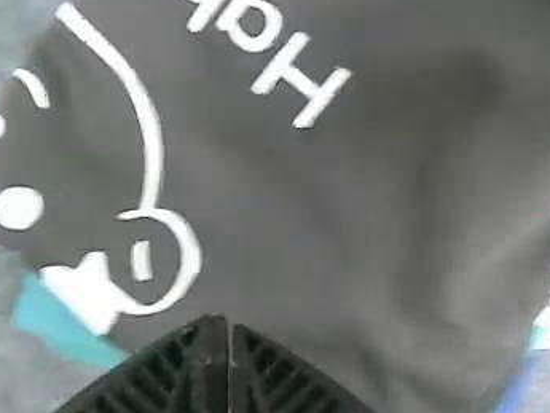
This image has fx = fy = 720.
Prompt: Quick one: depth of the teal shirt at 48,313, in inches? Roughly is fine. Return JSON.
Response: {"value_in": 8}

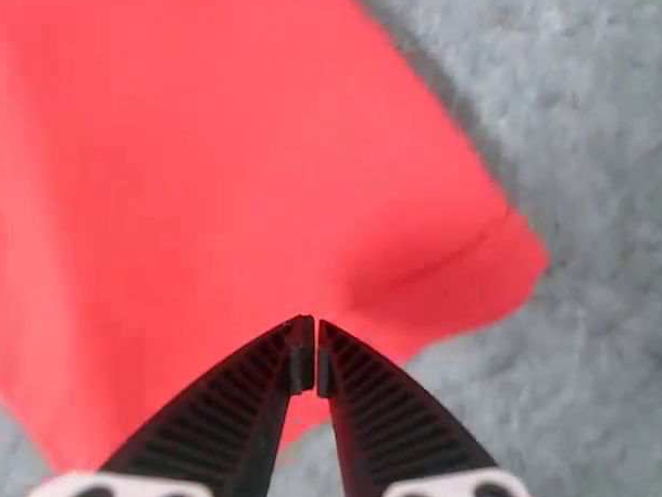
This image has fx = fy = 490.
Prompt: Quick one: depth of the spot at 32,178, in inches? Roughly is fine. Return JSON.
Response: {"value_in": 5}

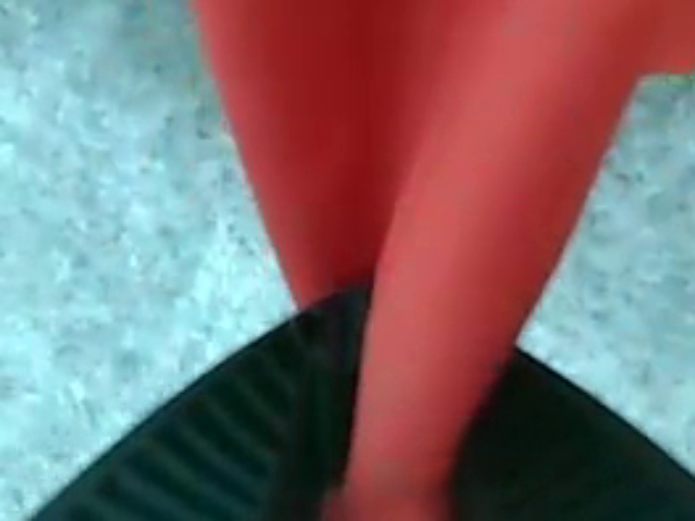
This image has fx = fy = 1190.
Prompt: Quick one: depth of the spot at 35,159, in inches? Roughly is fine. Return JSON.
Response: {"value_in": 6}

